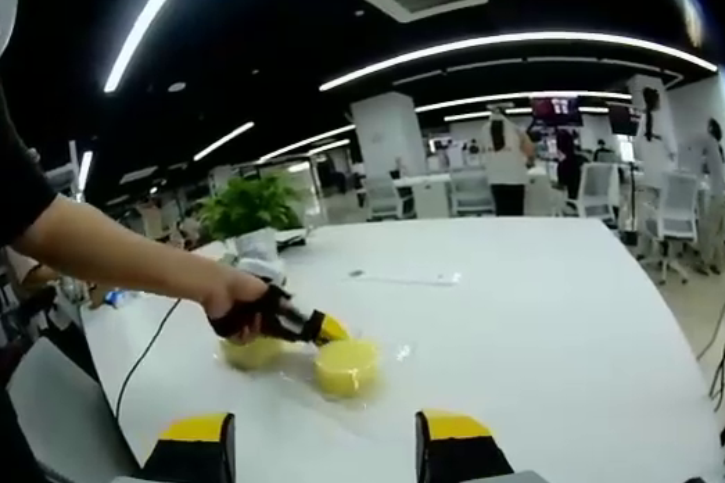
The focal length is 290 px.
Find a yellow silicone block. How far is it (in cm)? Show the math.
Location: (344, 361)
Edge pixels: (315, 367), (377, 367)
Size in the image = 377 − 315 = 62 px
Physical size ≈ 7.4 cm
Depth = focal length × physical size / size in the image = 290 × 7.4 / 62 = 34.6 cm
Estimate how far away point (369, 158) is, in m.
5.18
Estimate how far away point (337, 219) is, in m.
5.12
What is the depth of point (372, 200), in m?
3.61
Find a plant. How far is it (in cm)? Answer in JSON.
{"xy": [255, 204], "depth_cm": 91.2}
